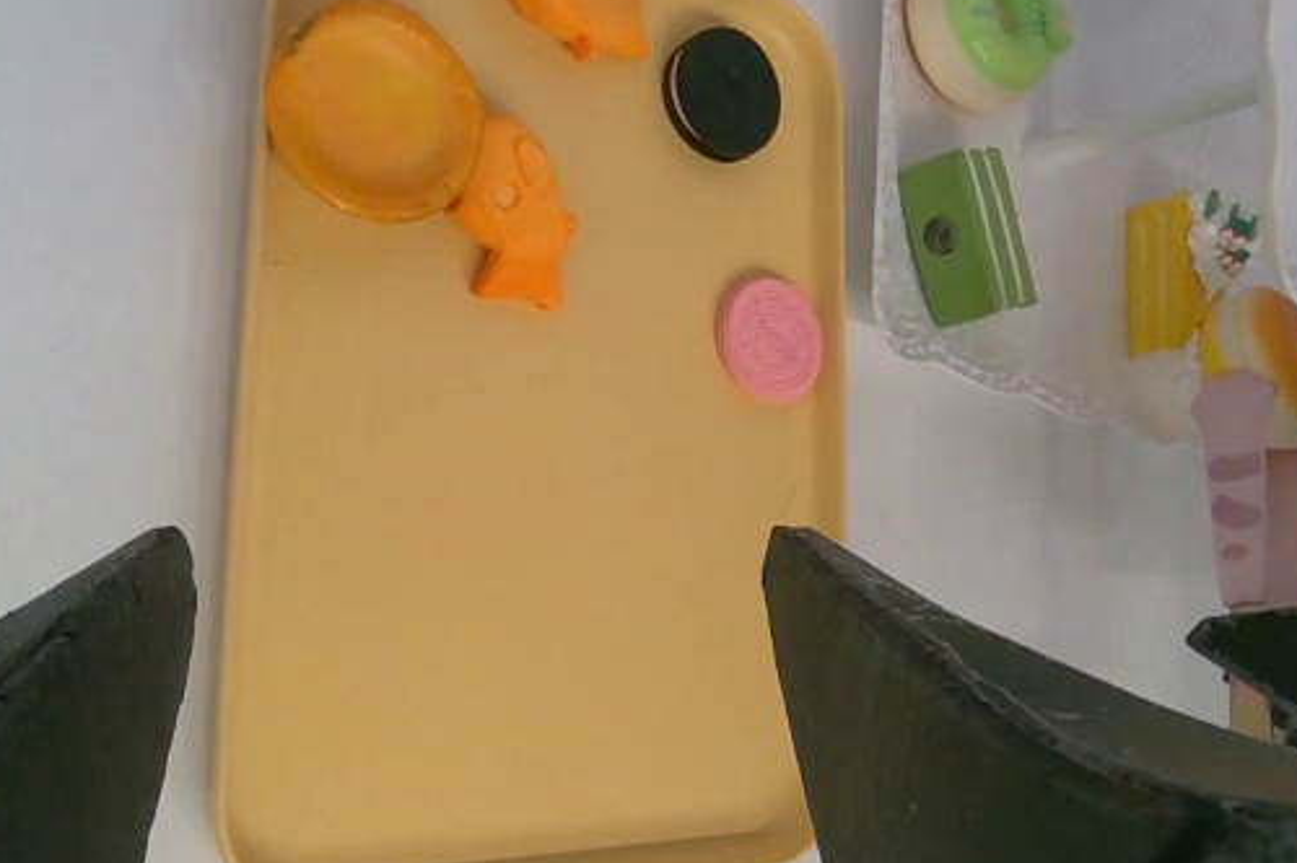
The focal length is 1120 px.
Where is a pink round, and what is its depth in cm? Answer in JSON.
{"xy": [771, 338], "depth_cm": 39.8}
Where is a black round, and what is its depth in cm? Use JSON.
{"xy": [722, 92], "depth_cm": 39.1}
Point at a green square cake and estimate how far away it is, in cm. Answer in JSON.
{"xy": [966, 234], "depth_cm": 42.6}
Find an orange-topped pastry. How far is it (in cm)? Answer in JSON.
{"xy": [1280, 351], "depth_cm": 45.3}
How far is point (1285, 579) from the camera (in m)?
0.44
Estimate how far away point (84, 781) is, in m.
0.11
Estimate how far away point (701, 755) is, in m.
0.37
